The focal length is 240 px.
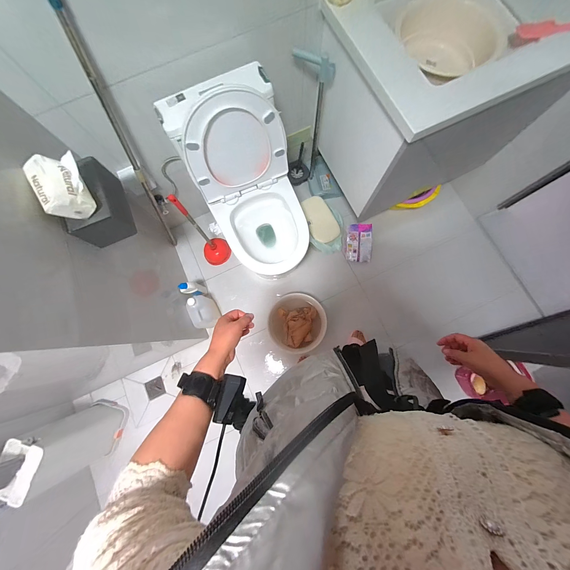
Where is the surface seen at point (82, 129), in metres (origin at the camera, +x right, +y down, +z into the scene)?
(-0.672, -0.514, 0.804)

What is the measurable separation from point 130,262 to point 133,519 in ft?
4.215

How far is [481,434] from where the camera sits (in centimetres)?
19.4

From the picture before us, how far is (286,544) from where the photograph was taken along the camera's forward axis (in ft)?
0.343

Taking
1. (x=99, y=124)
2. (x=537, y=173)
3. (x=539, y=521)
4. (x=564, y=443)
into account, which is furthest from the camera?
(x=537, y=173)

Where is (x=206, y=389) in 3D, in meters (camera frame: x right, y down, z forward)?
(-0.121, 0.162, 0.375)

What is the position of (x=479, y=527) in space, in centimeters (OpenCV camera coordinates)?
(11.8, 14.8, 14.8)

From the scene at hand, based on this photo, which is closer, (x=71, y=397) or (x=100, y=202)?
(x=100, y=202)

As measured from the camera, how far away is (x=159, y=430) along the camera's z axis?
0.319 meters

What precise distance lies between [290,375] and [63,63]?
1.020 meters

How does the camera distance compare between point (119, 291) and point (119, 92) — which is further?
point (119, 291)

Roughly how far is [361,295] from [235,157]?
3.136 ft

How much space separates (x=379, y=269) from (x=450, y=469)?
4.322 feet

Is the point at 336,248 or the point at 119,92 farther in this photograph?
the point at 336,248

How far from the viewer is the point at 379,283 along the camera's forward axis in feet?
4.540

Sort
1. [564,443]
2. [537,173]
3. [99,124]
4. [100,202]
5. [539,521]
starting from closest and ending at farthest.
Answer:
[539,521]
[564,443]
[100,202]
[99,124]
[537,173]

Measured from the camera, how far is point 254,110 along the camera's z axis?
0.783 meters

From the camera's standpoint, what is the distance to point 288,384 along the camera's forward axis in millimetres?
480

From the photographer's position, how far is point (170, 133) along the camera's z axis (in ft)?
2.521

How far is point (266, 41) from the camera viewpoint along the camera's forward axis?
88.0 cm

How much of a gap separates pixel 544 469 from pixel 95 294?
145.7 centimetres

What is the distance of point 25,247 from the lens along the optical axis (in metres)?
0.980

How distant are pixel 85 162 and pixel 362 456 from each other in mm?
914
